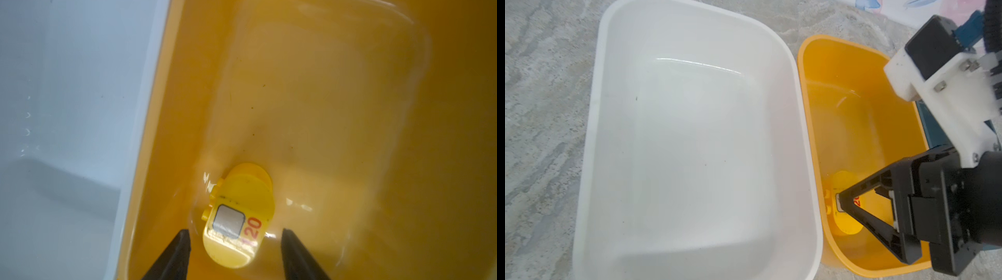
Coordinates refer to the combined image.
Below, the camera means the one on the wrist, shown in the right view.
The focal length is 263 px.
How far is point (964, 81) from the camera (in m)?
0.162
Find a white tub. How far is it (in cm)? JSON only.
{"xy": [685, 152], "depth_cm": 25.2}
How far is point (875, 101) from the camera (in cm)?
37.3
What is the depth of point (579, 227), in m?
0.149
